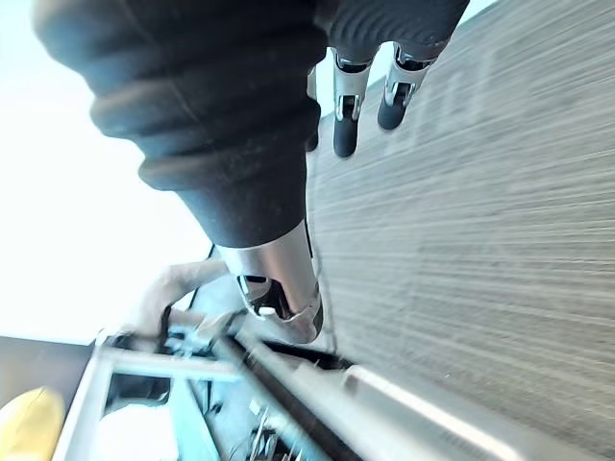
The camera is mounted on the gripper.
Tell which is farther away: the spot at x=539, y=426 or the spot at x=188, y=148. spot at x=539, y=426
Find the distance between the spot at x=159, y=47 and the camera. Measure in mm. Just the number. 59
Camera-to-spot at x=223, y=69 range, in mm? Just the number. 71
Depth to the spot at x=162, y=72, please. Measure in mm. Just the number. 69
Please estimate how far the spot at x=223, y=69 lies from the spot at x=290, y=107. Measure in mm. Just the number. 23
